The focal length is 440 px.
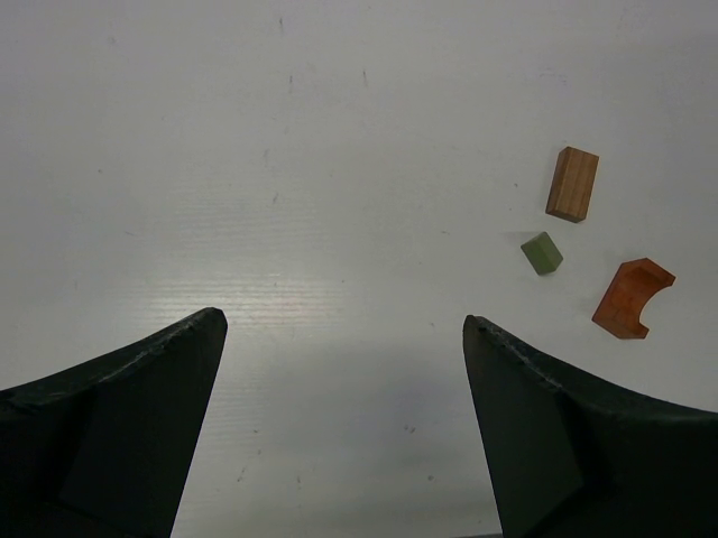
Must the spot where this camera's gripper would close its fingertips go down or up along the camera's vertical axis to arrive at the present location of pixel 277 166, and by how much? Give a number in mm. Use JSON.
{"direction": "up", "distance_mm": 104}

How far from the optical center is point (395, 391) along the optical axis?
34.4cm

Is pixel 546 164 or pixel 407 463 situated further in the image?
pixel 546 164

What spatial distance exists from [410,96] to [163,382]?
0.342 metres

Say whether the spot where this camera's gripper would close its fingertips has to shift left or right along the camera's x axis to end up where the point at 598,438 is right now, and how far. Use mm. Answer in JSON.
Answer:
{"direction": "right", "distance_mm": 42}

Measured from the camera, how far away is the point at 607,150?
1.287 feet

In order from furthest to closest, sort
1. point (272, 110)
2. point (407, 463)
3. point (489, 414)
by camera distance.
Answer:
point (272, 110) → point (407, 463) → point (489, 414)

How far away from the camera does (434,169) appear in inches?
14.72

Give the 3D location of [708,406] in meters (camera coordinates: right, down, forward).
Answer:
(0.293, 0.112, 0.366)

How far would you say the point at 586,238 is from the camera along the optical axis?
0.378 metres

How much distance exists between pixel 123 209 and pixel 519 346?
1.093 feet

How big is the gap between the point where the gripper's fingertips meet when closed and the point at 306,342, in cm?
20.0

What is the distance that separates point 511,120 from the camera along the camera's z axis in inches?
15.26

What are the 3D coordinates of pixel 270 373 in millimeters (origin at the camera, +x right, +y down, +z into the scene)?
(-67, 77, 337)

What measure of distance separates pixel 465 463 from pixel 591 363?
0.134m

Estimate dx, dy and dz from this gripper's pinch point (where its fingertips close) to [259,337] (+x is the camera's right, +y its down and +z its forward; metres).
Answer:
(-0.071, 0.033, 0.191)

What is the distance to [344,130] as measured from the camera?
372mm

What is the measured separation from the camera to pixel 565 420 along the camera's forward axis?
7.5cm

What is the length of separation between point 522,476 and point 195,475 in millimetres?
293

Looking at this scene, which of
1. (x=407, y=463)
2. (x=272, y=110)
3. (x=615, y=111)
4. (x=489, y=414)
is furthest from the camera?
(x=615, y=111)

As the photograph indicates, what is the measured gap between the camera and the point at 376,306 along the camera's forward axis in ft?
1.156

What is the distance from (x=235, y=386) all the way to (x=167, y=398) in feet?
0.774

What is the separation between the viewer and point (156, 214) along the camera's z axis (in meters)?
0.347

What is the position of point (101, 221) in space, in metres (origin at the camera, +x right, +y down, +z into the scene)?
(-0.201, -0.041, 0.342)

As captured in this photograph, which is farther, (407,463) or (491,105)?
(491,105)

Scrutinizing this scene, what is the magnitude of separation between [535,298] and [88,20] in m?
0.441
